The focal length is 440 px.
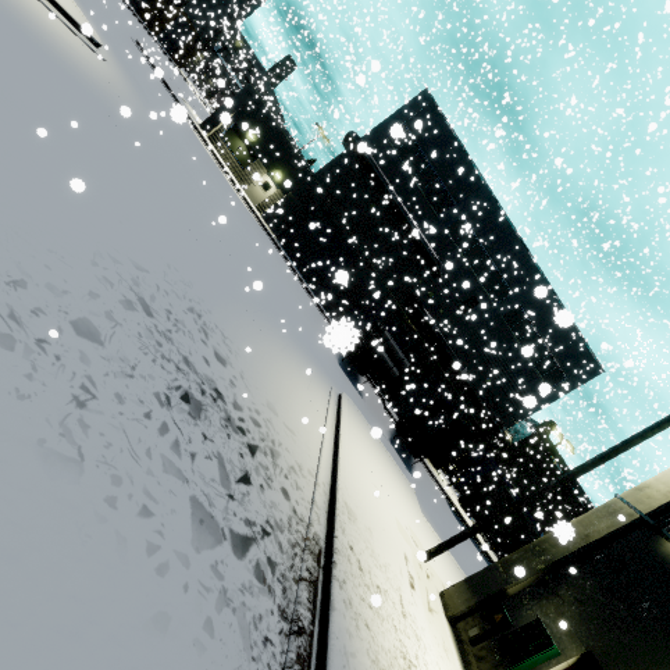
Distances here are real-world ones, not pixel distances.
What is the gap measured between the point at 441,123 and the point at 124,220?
31248 millimetres

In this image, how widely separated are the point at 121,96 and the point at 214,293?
9638 millimetres

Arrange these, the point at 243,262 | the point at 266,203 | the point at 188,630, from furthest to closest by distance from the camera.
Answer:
the point at 266,203
the point at 243,262
the point at 188,630

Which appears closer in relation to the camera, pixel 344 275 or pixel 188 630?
pixel 188 630

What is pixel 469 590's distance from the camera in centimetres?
1060

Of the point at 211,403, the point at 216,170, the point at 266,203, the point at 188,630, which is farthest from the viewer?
the point at 266,203

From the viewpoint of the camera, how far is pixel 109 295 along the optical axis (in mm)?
5854

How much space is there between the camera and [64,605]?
268 centimetres

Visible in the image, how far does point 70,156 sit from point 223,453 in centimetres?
592

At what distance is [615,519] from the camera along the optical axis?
10123 mm

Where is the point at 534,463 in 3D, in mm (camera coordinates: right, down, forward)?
(20700, 13566, 47035)

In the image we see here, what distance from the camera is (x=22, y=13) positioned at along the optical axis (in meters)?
10.7

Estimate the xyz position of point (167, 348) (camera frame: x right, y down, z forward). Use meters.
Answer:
(-2.50, 0.21, 6.46)

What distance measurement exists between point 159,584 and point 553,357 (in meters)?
36.9

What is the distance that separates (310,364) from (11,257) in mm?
12199

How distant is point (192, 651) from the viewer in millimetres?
3372

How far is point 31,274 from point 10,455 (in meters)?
2.34

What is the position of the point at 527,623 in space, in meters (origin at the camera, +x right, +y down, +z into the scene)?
(3.90, 5.90, 8.93)

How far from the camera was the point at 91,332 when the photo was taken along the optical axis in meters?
4.91

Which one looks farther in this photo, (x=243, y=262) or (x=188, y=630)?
(x=243, y=262)

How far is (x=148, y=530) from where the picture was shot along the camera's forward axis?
12.4ft

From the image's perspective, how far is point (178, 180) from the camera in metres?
15.3

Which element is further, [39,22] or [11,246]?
[39,22]
